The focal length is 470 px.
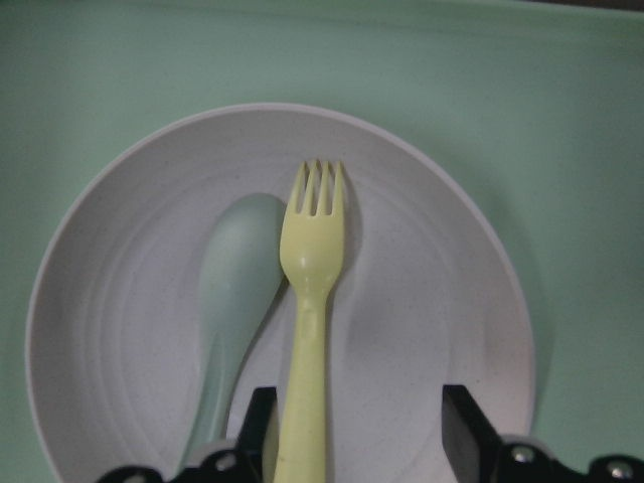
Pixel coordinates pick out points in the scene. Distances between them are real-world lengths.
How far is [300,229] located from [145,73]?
0.102 meters

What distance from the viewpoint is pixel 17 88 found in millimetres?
216

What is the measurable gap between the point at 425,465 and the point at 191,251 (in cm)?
12.9

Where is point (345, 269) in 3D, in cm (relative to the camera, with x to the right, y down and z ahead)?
(0.9, 1.1, 19.2)

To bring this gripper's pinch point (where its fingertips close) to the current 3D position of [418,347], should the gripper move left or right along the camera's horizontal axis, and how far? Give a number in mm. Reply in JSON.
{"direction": "right", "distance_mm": 26}

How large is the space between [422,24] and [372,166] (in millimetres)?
64

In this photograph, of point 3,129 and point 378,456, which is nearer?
point 378,456

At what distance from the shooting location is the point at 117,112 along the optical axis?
0.210 meters

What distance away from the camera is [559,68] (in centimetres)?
18.5

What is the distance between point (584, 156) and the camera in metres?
0.184

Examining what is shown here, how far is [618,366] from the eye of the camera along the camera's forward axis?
0.596 ft

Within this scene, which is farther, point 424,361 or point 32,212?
point 32,212

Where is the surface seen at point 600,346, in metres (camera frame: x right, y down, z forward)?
(0.109, 0.041, 0.183)

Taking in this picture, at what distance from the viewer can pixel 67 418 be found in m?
0.191

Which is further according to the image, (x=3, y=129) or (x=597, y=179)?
(x=3, y=129)

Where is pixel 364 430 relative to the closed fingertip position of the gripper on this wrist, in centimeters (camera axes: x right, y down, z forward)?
(0.5, 1.9, 3.0)

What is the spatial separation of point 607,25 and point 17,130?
258mm

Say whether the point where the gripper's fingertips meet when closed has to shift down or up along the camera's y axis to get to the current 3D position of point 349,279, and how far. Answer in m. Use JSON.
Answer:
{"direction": "up", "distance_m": 0.043}

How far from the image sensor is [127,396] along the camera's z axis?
20.1 cm

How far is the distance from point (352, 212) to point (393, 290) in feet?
0.117

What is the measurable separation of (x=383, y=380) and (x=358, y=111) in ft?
0.367

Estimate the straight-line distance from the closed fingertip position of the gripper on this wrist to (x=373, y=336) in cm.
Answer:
3.7

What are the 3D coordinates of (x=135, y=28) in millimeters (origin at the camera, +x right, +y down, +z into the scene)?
(-84, -96, 208)

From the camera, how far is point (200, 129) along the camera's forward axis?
0.178m

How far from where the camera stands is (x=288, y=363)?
19.6 centimetres
